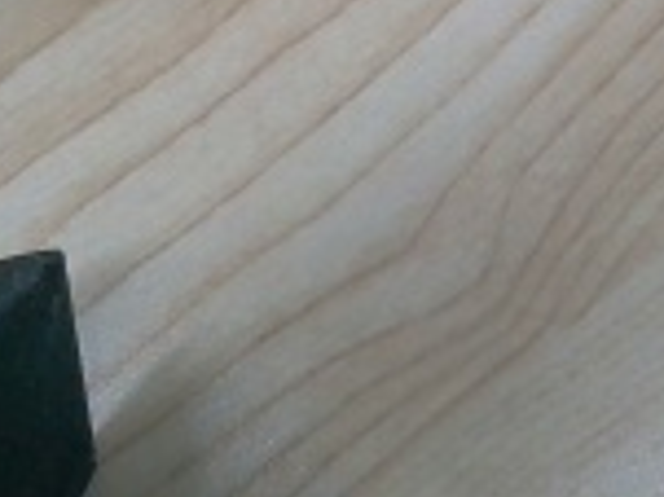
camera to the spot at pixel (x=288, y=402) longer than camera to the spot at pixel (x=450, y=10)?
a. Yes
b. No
b. No
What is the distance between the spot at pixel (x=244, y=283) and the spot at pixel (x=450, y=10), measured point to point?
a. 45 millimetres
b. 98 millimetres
a. 45 millimetres
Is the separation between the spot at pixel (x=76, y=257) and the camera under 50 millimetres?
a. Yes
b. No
b. No
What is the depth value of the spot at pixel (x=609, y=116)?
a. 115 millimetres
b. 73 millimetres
a. 115 millimetres
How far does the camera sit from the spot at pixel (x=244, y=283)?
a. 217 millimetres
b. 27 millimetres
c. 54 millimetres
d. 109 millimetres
d. 109 millimetres
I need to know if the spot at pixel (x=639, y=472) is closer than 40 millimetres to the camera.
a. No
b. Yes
a. No
